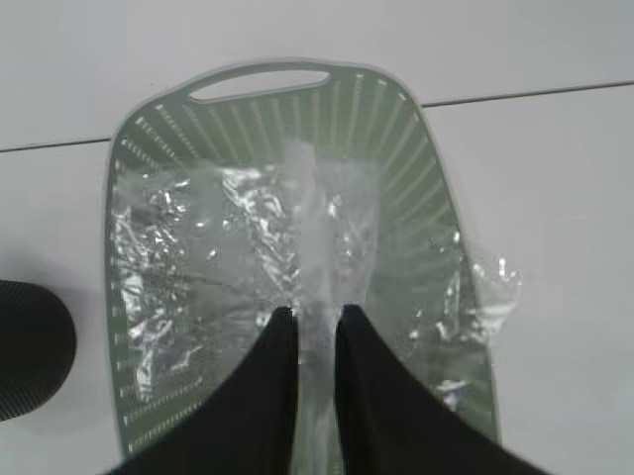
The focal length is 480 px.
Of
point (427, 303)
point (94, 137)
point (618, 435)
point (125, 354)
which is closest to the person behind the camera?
point (125, 354)

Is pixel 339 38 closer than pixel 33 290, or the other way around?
pixel 33 290

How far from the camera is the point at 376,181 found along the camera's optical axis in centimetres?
28.8

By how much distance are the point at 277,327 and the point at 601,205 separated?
0.275 meters

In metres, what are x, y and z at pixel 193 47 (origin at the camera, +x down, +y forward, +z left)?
(-0.116, 0.328, 0.084)

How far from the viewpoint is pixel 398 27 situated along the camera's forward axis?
1.084 feet

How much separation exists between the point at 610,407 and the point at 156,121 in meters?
0.296

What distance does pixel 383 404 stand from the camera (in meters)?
0.076

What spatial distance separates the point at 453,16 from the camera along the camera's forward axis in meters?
0.331

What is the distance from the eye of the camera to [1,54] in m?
0.331

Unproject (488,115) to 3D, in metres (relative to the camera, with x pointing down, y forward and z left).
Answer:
(-0.068, 0.319, -0.111)

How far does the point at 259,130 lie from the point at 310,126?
2.9 cm

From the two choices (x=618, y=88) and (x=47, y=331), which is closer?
(x=47, y=331)

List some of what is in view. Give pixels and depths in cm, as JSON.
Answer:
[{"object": "basket", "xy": [149, 139], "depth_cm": 24.3}, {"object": "sheet", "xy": [228, 247], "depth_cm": 27.4}]

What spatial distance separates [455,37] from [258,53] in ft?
0.436

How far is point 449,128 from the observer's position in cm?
31.8

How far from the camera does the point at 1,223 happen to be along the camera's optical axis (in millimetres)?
310

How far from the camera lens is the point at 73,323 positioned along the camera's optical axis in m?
0.297
